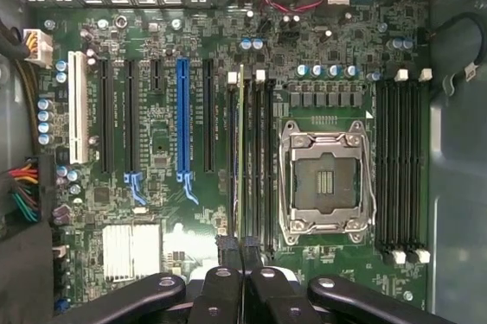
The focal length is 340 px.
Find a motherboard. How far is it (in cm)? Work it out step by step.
Location: (199, 127)
Edges: (52, 152), (427, 148)
Span in pixels = sqrt((427 - 52)**2 + (152 - 148)**2) = 375 px
Physical span ~ 30.8 cm
Distance from the camera = focal length * physical span / span in pixels = 340 * 30.8 / 375 = 27.9 cm
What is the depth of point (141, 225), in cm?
27.6
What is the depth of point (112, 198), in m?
0.276
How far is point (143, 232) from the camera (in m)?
0.270
